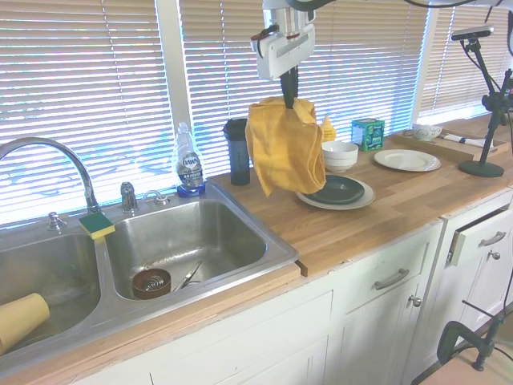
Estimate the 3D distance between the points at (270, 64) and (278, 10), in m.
0.102
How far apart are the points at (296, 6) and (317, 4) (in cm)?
3.4
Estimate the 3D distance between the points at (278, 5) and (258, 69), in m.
0.124
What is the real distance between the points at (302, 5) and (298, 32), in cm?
14.7
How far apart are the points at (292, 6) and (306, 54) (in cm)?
20.8
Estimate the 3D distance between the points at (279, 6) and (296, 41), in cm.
9.8
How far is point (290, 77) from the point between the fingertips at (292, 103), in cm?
7.2
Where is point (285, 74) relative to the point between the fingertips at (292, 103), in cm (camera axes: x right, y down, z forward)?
-2.2, -4.7, -6.4
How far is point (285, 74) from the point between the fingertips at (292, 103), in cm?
8.5
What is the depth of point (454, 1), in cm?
51.5
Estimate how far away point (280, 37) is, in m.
0.655
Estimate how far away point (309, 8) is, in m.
0.538
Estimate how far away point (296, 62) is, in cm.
72.9
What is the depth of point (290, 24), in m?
0.644
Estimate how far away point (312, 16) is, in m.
0.700
